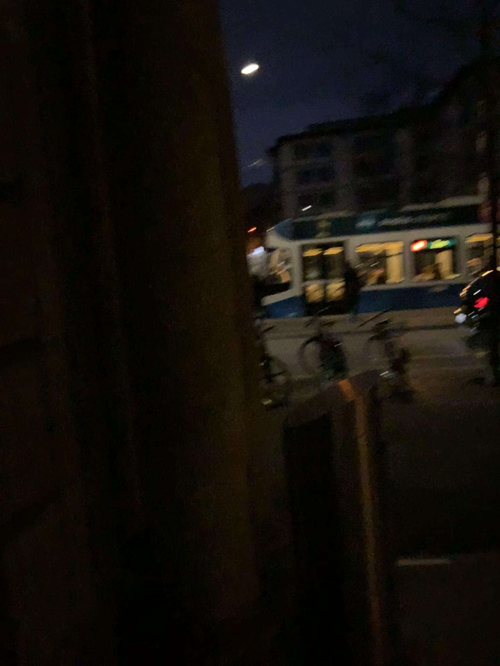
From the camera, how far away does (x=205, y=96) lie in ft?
6.22

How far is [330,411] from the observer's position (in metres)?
1.92

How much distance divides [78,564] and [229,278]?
1186 millimetres

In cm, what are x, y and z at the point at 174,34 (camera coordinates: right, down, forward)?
(-24, -96, 183)

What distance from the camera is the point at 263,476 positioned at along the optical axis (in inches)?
105

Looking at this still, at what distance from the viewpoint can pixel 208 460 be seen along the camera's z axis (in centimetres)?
192

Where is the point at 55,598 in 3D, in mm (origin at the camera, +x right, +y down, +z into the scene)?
(-655, 921, 1878)

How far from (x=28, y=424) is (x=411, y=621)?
5.45ft

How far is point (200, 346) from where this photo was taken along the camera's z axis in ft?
6.17

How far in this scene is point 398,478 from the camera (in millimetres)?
4152

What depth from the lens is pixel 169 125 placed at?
71.1 inches

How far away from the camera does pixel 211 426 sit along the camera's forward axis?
6.27ft

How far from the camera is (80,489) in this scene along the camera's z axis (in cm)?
211

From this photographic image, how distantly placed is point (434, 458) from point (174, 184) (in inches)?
144

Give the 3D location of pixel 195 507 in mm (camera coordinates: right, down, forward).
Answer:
(-185, 628, 1922)
